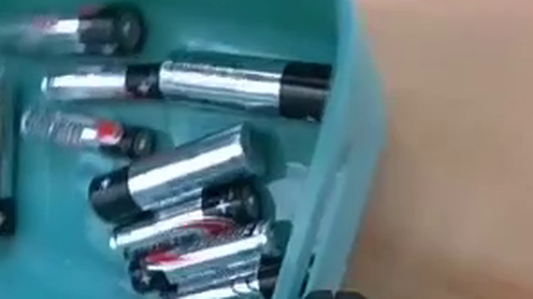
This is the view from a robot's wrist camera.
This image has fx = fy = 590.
Would the centre of the photo get closer to the silvery battery at x=162, y=179 if the silvery battery at x=162, y=179 were nudged slightly rightward?
=> yes
Swinging the camera left or right would put the silvery battery at x=162, y=179 farther from the centre of view. Which is it?
=> right
